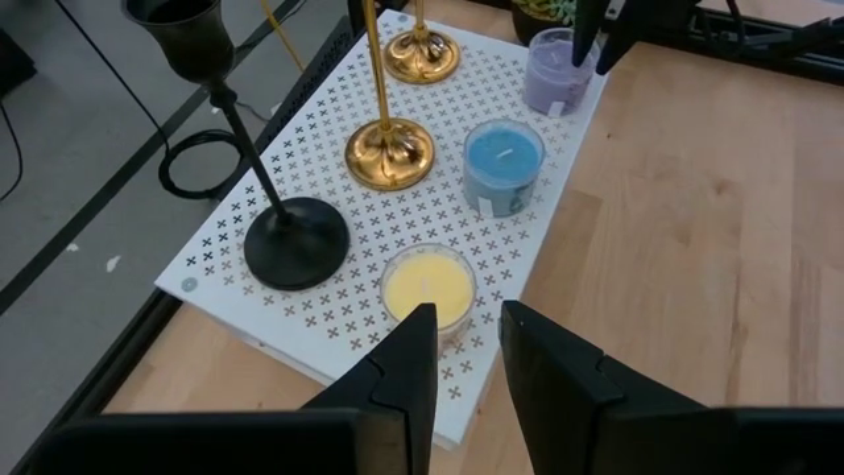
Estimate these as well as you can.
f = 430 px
<question>Which of the brass candlestick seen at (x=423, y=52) or the yellow candle could a straight wire from the camera reach only using the longer length? Format: JSON</question>
<answer>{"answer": "the brass candlestick"}</answer>
<question>Would the brass candlestick lead if the brass candlestick and the yellow candle got reeled in toward the camera together? Format: JSON</question>
<answer>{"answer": "no"}</answer>
